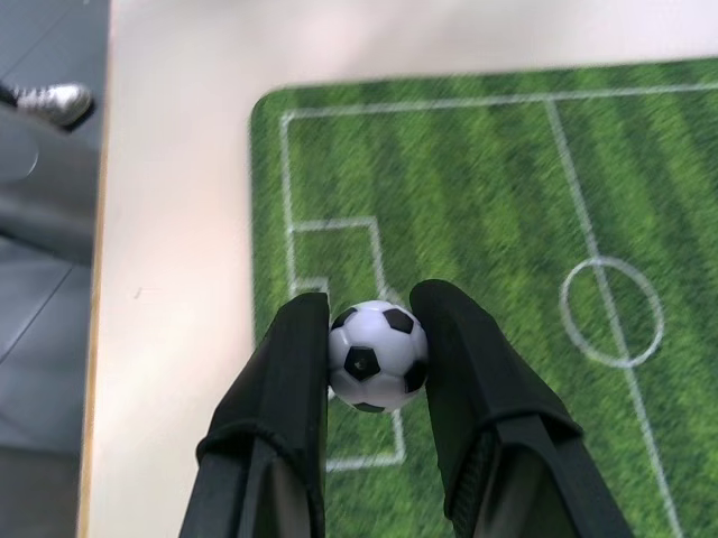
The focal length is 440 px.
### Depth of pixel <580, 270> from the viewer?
That's 6.0 inches.

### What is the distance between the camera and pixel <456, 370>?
Close to 2.8 inches.

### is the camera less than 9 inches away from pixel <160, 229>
Yes.

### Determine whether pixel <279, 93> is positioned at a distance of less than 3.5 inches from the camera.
No.

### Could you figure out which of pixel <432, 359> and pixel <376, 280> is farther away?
Looks like pixel <376, 280>.

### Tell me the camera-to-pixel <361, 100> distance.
Its depth is about 7.0 inches.

